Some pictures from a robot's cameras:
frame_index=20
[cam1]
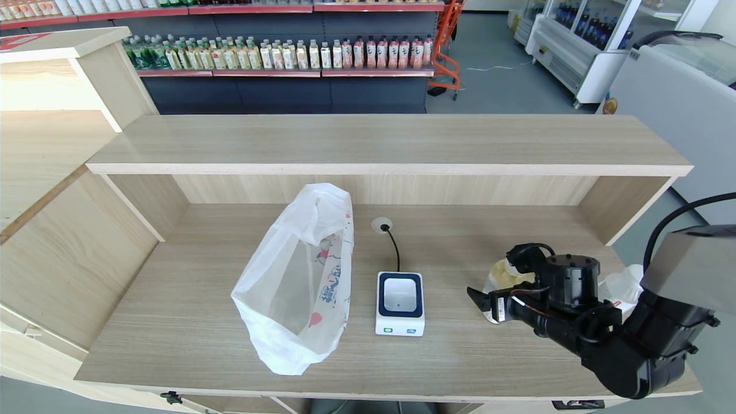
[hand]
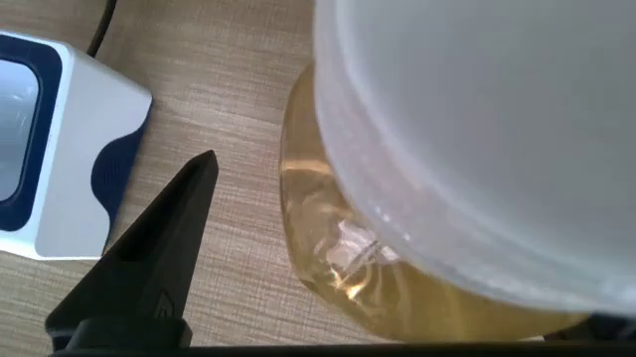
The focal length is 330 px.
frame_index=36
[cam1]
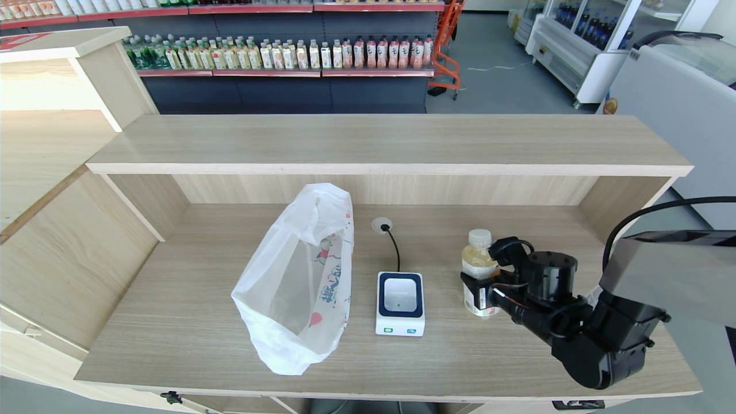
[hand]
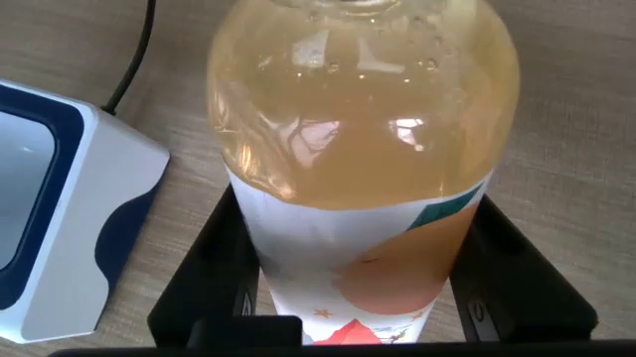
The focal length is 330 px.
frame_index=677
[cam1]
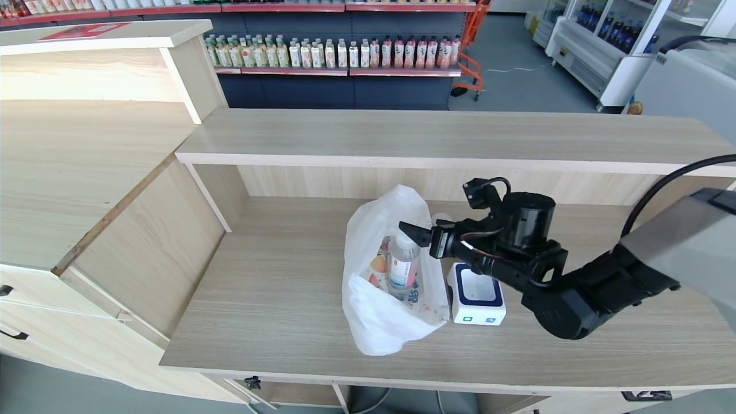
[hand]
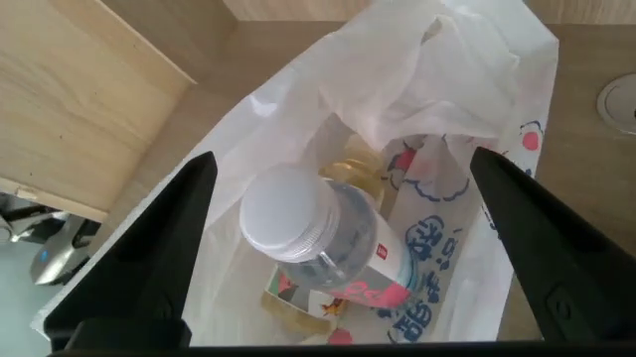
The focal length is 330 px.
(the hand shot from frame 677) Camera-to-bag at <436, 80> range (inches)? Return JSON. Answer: {"result_in": 10}
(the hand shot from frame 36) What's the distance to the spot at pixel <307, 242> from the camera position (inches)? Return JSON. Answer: {"result_in": 3}
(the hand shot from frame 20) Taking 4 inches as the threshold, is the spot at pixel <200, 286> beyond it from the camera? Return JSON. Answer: {"result": true}
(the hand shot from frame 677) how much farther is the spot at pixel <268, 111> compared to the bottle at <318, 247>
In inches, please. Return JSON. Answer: {"result_in": 2}
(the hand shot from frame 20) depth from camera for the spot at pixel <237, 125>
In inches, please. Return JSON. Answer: {"result_in": 8}
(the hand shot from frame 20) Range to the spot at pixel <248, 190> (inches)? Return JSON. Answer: {"result_in": 8}
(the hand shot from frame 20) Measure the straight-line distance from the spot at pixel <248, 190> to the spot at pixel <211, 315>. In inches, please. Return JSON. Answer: {"result_in": 3}
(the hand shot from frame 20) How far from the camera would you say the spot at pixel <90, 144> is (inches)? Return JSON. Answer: {"result_in": 6}
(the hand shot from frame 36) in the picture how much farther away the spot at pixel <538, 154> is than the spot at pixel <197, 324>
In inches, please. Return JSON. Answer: {"result_in": 5}
